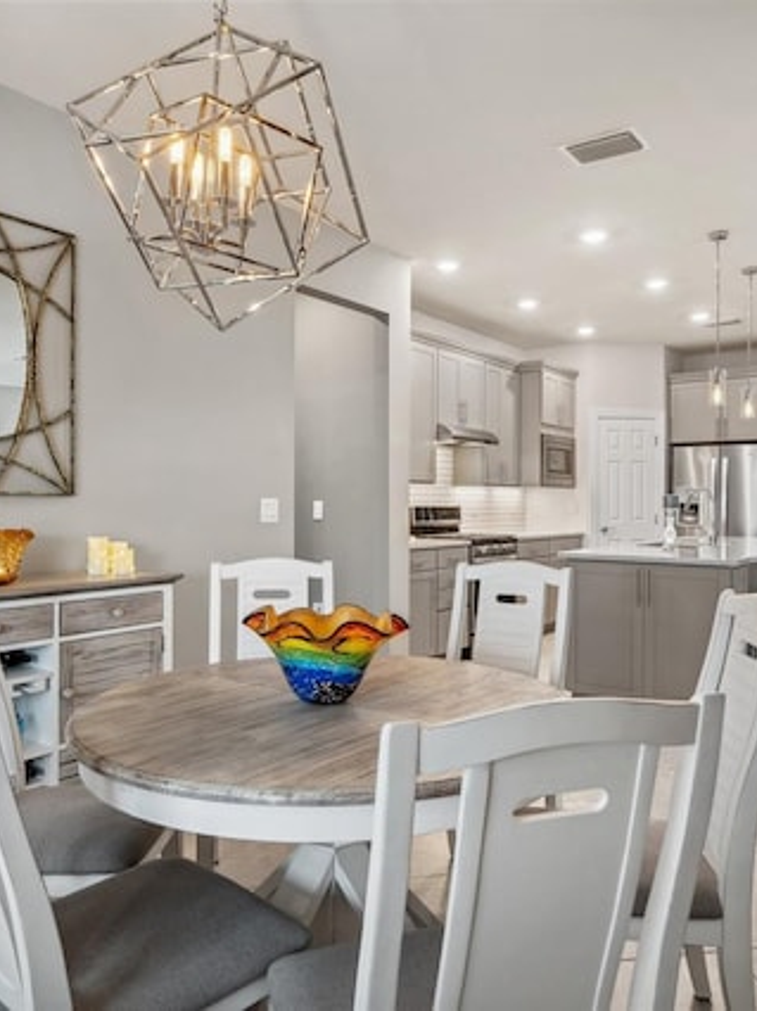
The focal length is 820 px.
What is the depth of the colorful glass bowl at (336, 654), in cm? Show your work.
Edge pixels: (243, 625), (409, 625)
Physical span ≈ 35.6 cm
Span in pixels = 409 - 243 = 166 px
Distance = focal length × physical span / span in pixels = 820 × 35.6 / 166 = 175.9 cm
